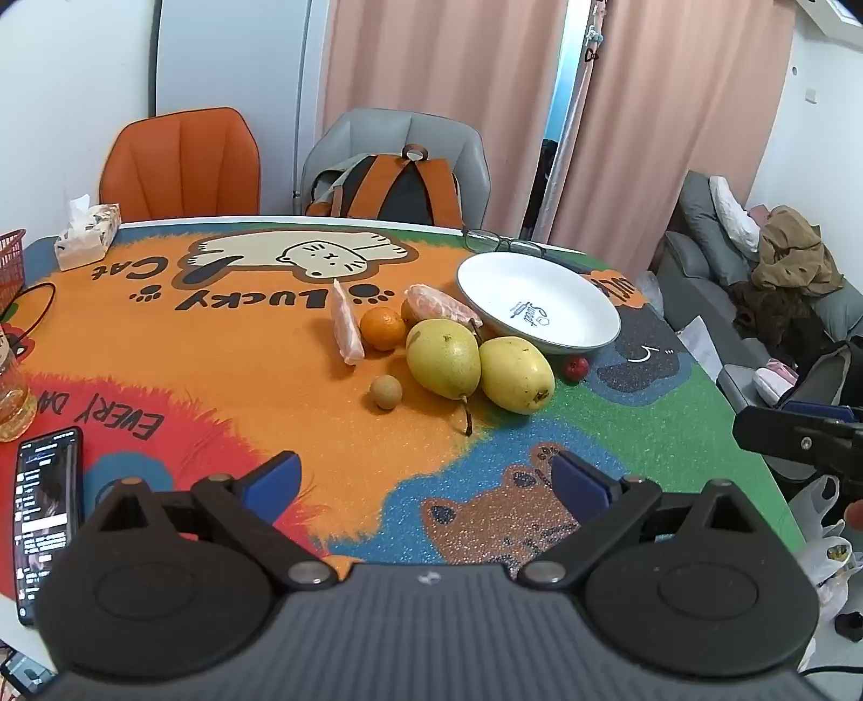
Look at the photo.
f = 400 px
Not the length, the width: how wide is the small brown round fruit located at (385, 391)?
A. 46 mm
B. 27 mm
B. 27 mm
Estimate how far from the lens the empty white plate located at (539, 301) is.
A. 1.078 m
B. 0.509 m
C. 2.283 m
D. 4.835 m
B. 0.509 m
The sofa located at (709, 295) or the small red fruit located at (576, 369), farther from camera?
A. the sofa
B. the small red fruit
A. the sofa
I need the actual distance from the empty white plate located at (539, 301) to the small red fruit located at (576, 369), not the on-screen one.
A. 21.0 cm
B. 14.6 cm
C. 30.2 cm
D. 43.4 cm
B. 14.6 cm
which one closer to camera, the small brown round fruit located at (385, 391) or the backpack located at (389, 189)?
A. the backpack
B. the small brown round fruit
B. the small brown round fruit
